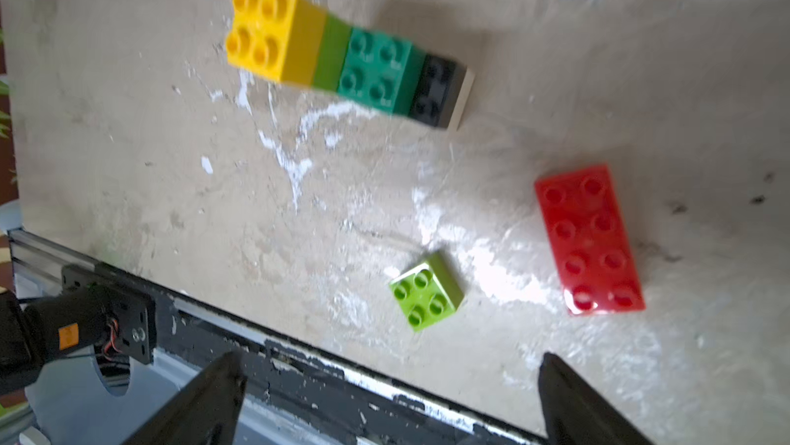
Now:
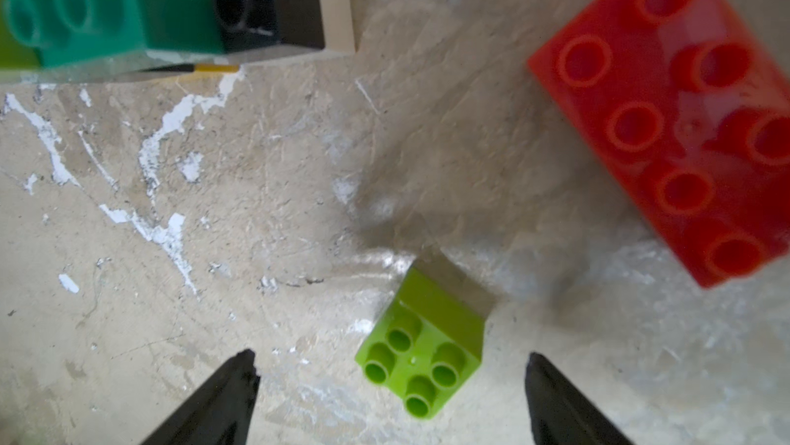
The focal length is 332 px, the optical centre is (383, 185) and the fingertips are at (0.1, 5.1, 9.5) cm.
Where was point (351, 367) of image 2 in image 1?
[375, 293]
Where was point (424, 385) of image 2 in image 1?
[421, 311]
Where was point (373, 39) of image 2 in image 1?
[467, 129]
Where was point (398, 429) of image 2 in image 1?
[385, 341]
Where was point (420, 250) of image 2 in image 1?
[444, 244]
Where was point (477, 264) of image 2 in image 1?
[471, 266]
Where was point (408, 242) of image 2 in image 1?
[439, 237]
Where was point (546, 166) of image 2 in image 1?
[526, 232]
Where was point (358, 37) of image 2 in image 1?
[460, 125]
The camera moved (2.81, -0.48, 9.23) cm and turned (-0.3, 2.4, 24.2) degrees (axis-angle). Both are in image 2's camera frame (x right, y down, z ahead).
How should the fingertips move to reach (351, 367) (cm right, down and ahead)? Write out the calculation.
Match in image 1: (375, 293)
Lens distortion: small
Without the rotation = (375, 293) rotated by (0.3, -2.4, -24.2) degrees = (406, 288)
Shift in y = 288 - 367 = -79 px
Pixels from centre = 288 - 185 = 103 px
Depth = (focal length * move down - pixels from centre * move ahead) / shift = (332 * (-0.48) - 103 * 9.23) / (-79) = (-159.36 - 950.69) / (-79) = -1110.05 / (-79) = 14.1 cm
Right of the camera ≈ -1.3 cm
Down from the camera ≈ 7.2 cm
Offset = (right, down, depth) - fingertips = (-1.3, 7.2, 14.1) - (0.1, 5.1, 9.5) = (-1.4, 2.1, 4.6) cm
Between the fingers? no
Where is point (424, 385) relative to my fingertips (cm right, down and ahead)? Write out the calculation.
Match in image 1: (421, 311)
Lens distortion: small
Without the rotation = (421, 311) rotated by (0.3, -2.4, -24.2) degrees = (455, 285)
Shift in y = 285 - 385 = -100 px
Pixels from centre = 285 - 185 = 100 px
Depth = (focal length * move down - pixels from centre * move ahead) / shift = (332 * (-0.48) - 100 * 9.23) / (-100) = (-159.36 - 923) / (-100) = -1082.36 / (-100) = 10.8 cm
Right of the camera ≈ 1.3 cm
Down from the camera ≈ 6.1 cm
Offset = (right, down, depth) - fingertips = (1.3, 6.1, 10.8) - (0.1, 5.1, 9.5) = (1.2, 1.0, 1.3) cm
Between the fingers? maybe
